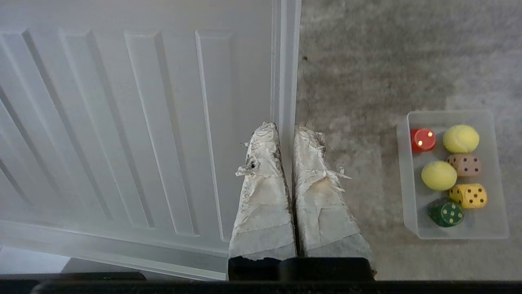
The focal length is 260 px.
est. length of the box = 273 mm.
